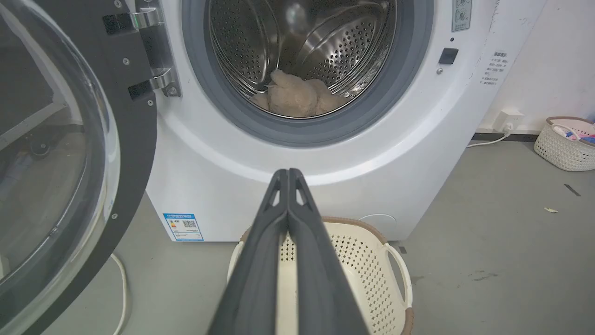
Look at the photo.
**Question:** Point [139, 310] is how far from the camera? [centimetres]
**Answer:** About 47.2 centimetres from the camera.

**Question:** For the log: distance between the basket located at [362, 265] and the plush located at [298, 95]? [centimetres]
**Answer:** It's about 42.8 centimetres.

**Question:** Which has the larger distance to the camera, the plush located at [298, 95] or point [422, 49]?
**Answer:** I'd go with the plush located at [298, 95].

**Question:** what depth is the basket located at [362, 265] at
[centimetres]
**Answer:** 51.6 centimetres.

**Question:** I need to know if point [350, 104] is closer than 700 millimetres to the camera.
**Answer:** yes

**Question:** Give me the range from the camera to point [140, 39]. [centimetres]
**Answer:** It's about 26.1 centimetres away.

